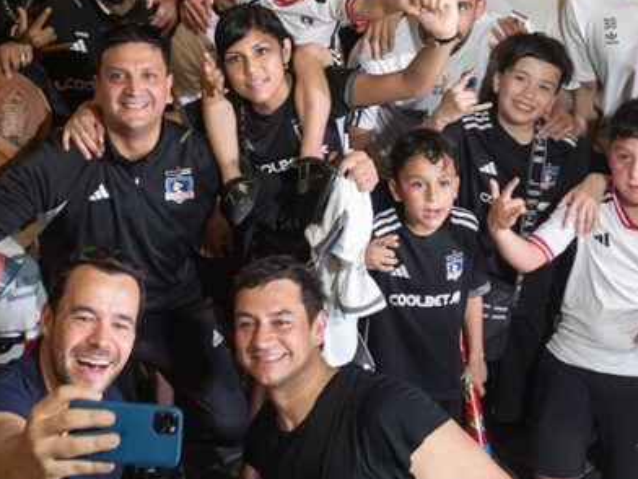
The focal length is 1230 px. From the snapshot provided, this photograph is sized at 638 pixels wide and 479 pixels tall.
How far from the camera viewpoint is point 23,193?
468cm

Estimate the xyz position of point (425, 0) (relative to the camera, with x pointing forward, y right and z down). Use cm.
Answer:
(461, 40, -90)

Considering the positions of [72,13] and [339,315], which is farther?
[72,13]

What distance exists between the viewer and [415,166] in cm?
468

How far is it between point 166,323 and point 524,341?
1.53 m

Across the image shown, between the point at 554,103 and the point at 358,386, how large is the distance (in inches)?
81.4

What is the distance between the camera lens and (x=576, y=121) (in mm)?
5306

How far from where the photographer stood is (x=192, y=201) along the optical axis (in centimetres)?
497

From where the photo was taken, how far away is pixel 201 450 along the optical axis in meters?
5.79

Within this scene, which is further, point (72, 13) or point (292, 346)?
point (72, 13)

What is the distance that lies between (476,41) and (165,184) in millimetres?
1621

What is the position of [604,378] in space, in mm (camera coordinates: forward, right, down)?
(4933, 1109, 537)

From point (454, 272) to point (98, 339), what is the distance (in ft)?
6.17

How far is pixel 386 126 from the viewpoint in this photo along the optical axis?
18.0 feet

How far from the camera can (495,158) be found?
5177 mm

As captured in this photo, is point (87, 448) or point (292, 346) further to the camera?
point (292, 346)

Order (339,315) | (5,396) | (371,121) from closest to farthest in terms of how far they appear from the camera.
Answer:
(5,396) → (339,315) → (371,121)

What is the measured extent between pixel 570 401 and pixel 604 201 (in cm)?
80

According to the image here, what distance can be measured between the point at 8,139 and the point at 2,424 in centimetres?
217

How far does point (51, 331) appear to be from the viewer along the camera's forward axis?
3.46 meters

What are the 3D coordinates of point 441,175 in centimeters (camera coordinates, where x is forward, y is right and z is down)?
(468, 46, -25)

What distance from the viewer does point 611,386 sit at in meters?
4.92

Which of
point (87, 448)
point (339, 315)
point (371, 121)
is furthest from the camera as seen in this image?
point (371, 121)
